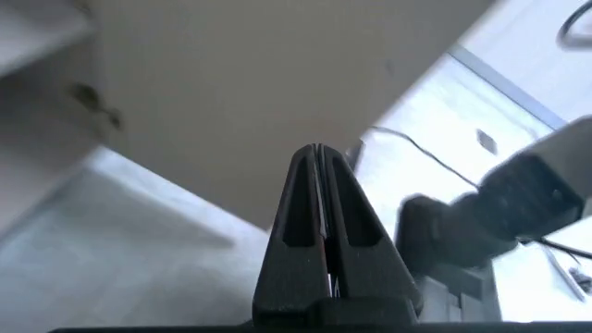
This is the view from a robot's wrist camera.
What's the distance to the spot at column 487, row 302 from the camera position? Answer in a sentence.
It's 35.7 cm away.
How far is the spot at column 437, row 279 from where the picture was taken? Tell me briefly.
Depth: 35.4 cm.
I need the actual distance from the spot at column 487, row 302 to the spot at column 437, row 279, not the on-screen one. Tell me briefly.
Looks like 6.9 cm.
